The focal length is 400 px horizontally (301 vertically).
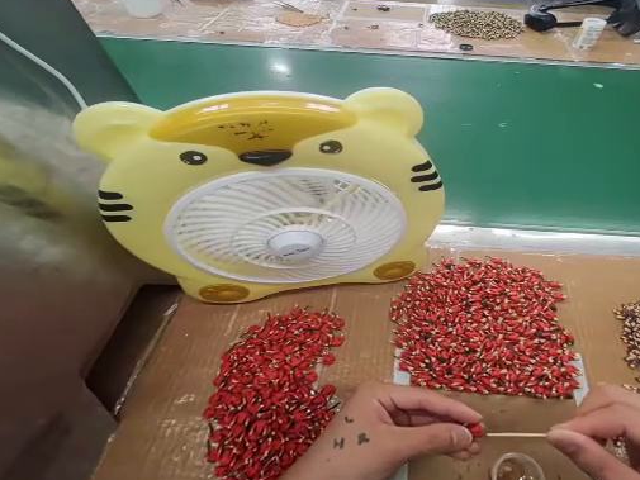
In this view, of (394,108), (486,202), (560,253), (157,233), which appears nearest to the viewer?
(394,108)

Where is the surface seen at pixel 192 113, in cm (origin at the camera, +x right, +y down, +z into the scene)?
(-7.0, -9.6, 23.5)

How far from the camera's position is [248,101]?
0.783ft

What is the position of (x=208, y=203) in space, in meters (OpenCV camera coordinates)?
(-0.088, -0.041, 0.350)

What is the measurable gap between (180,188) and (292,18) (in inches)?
37.04

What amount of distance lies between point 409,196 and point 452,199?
1824mm

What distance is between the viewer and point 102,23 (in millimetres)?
953

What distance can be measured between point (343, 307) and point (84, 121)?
0.312 m

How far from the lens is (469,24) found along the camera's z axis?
2.823 feet

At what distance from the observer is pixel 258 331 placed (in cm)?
43.4

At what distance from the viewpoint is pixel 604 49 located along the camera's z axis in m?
0.751

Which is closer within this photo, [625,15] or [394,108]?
[394,108]

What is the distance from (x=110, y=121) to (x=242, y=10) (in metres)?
1.006

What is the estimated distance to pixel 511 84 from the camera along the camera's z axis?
1338 millimetres

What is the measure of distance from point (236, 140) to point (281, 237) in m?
0.114

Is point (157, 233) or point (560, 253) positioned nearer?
point (157, 233)

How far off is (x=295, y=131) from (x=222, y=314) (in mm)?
302

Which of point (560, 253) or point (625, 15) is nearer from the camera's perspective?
point (560, 253)

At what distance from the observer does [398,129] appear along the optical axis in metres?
0.246

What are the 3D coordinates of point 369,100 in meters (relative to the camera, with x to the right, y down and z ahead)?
(0.030, -0.115, 0.234)

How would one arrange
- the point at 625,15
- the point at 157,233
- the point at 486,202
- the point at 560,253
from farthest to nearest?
the point at 486,202, the point at 625,15, the point at 560,253, the point at 157,233

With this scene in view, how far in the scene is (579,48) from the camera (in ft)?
2.438

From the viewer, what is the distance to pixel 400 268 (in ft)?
1.335
